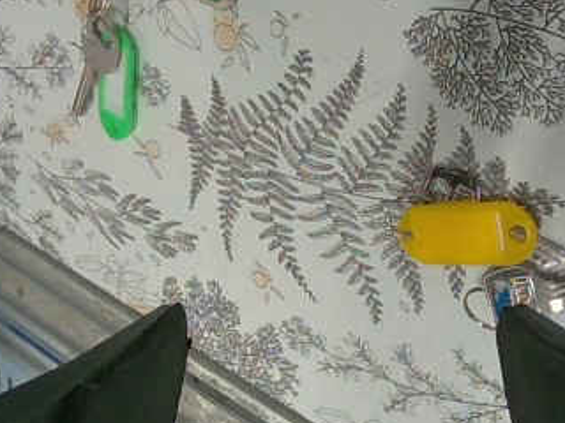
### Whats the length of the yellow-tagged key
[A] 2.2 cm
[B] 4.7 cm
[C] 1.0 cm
[B]

